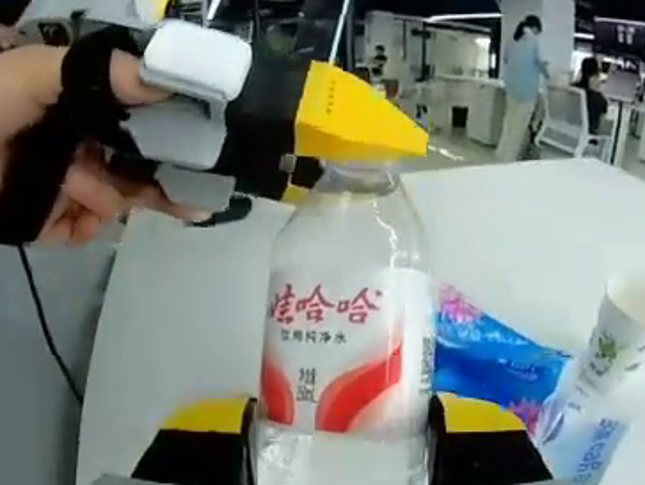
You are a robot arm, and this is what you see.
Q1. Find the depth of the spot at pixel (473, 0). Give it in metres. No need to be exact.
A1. 4.08 metres, roughly.

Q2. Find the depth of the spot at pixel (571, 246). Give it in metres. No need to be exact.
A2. 0.45 metres, roughly.

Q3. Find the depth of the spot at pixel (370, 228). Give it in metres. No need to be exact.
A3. 0.11 metres, roughly.

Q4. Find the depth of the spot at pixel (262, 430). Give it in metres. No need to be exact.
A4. 0.09 metres, roughly.

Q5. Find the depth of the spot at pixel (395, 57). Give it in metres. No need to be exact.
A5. 4.72 metres, roughly.

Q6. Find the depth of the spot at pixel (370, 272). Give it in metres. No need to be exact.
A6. 0.10 metres, roughly.

